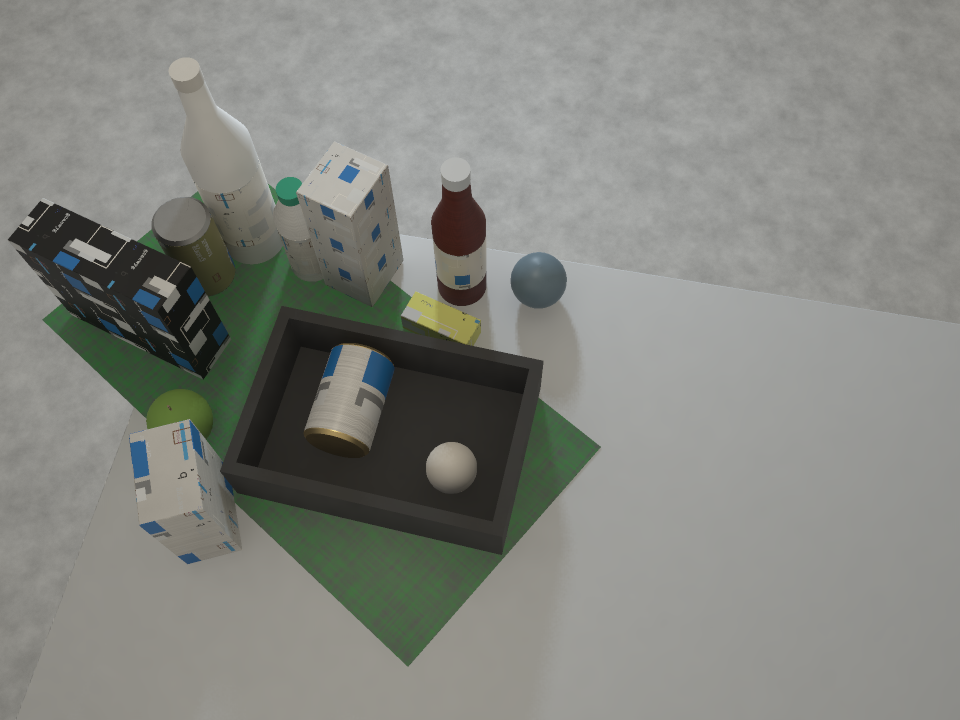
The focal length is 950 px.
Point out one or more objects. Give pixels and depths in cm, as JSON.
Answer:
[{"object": "can", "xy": [349, 400], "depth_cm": 101.0}]

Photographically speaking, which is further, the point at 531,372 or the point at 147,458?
the point at 531,372

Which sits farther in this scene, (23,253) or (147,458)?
(23,253)

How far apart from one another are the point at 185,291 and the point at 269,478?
21.4 centimetres

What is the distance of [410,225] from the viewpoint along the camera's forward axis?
2.162 m

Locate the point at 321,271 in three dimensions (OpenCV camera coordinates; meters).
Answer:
(-0.189, -0.105, 1.129)

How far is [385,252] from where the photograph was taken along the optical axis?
3.618 feet

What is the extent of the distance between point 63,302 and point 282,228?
0.924 feet

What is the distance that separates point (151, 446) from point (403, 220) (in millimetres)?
1331

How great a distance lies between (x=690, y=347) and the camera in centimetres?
111.8

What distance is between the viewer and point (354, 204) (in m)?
0.976

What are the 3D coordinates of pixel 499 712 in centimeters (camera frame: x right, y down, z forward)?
(2.0, 35.3, 94.7)

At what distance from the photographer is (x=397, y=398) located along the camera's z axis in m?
1.090

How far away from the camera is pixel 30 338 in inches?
80.68

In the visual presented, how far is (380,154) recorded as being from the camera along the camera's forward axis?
224.8 centimetres

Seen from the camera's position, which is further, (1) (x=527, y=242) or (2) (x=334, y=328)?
(1) (x=527, y=242)

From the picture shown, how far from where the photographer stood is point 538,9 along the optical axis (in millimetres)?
2439

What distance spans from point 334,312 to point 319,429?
0.637ft
